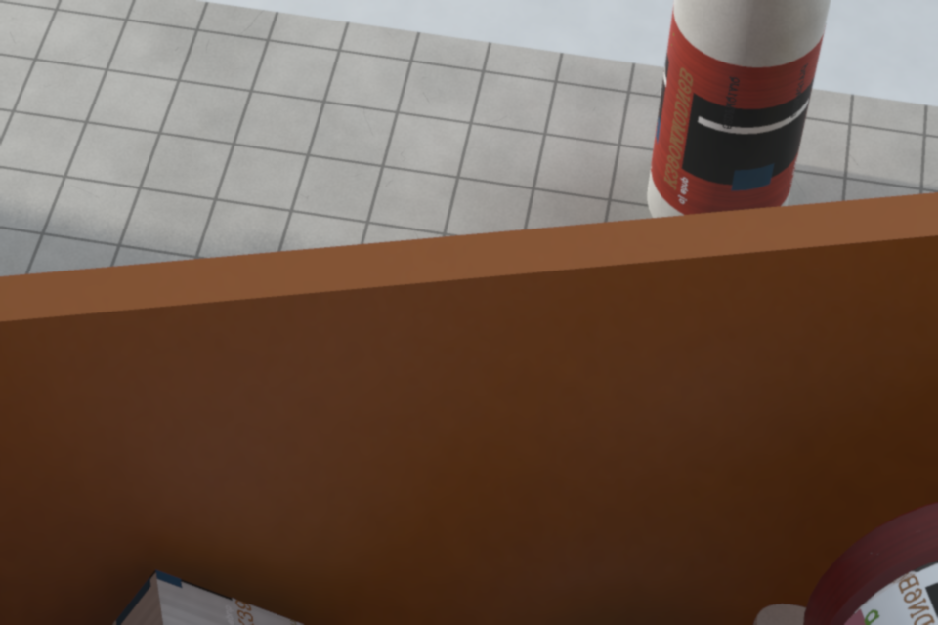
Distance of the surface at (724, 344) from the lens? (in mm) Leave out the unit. 522
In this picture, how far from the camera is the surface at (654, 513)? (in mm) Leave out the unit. 575
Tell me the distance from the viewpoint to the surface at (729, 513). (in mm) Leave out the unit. 580
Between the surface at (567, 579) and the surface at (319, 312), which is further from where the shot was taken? surface at (567, 579)
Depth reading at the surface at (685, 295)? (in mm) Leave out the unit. 506
